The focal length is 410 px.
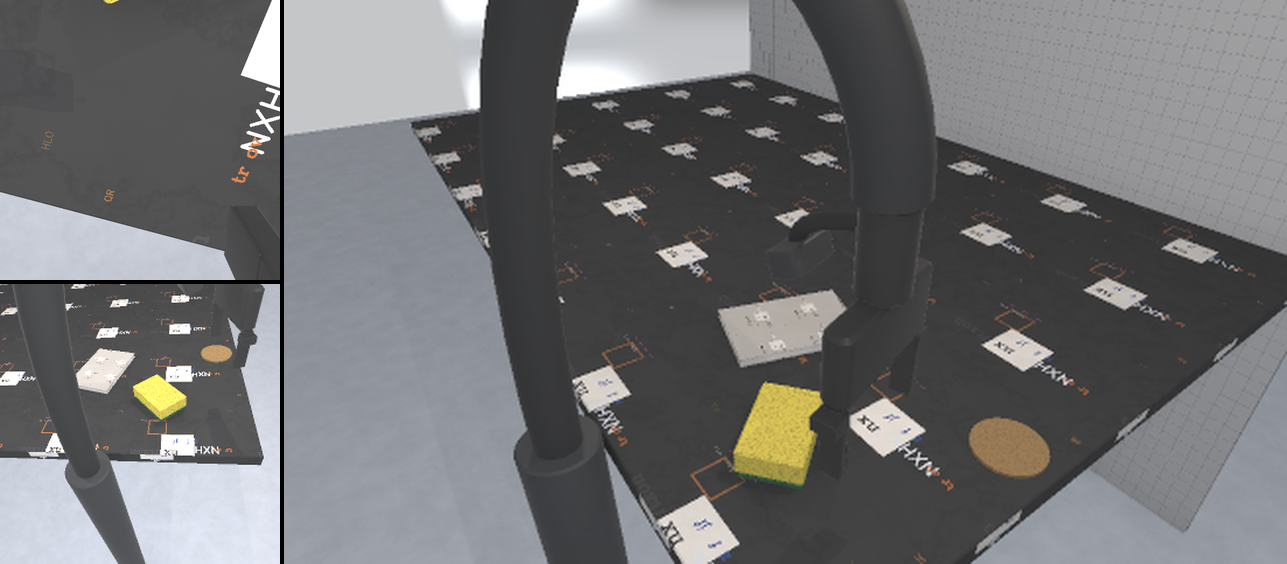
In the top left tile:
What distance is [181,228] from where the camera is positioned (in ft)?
1.010

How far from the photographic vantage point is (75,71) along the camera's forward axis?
0.861 ft

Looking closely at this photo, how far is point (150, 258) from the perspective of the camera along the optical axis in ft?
3.766

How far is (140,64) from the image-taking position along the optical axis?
266 mm

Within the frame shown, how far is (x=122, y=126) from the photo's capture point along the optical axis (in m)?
0.278

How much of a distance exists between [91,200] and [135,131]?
61 mm

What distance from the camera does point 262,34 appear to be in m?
0.269

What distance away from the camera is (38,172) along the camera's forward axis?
281 mm

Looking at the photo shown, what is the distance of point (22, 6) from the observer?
246mm

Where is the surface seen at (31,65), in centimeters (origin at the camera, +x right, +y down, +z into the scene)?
(-7.0, -4.8, 25.8)

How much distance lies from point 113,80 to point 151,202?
0.094 meters

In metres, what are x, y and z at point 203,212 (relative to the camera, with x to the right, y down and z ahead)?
(0.047, 0.054, 0.306)

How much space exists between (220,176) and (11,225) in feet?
2.934

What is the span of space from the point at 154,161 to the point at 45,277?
96.3 centimetres

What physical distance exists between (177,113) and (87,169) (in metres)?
0.074

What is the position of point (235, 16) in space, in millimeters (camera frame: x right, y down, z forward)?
(60, -78, 263)

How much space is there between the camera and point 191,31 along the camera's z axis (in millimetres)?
263
